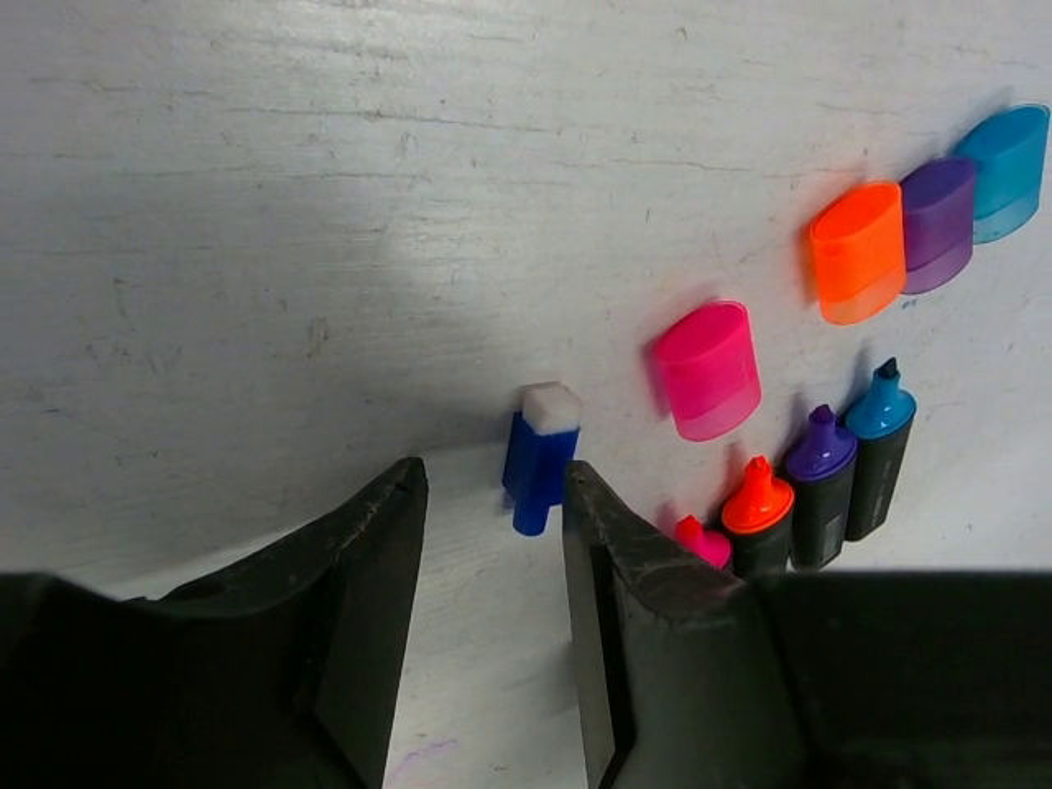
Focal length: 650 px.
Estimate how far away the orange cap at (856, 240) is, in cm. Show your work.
Real size ≈ 3.5 cm
Endpoints: (854, 190), (860, 322)
Size in pixels = √((860 - 854)² + (322 - 190)²) = 132 px
Distance from the camera = focal length · real size / size in pixels = 650 · 3.5 / 132 = 17.2 cm
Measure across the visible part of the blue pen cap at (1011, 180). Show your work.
Real size ≈ 3.4 cm
Endpoints: (997, 114), (1022, 225)
Size in pixels = √((1022 - 997)² + (225 - 114)²) = 114 px
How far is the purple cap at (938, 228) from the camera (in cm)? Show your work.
Real size ≈ 3.5 cm
Endpoints: (938, 160), (938, 285)
Size in pixels = 285 - 160 = 125 px
Distance from the camera = focal length · real size / size in pixels = 650 · 3.5 / 125 = 18.2 cm
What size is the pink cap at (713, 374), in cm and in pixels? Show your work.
Real size ≈ 3.4 cm
Endpoints: (693, 312), (731, 429)
Size in pixels = √((731 - 693)² + (429 - 312)²) = 123 px
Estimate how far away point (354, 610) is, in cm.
9.7
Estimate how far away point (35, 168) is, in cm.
9.0
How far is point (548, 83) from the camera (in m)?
0.118
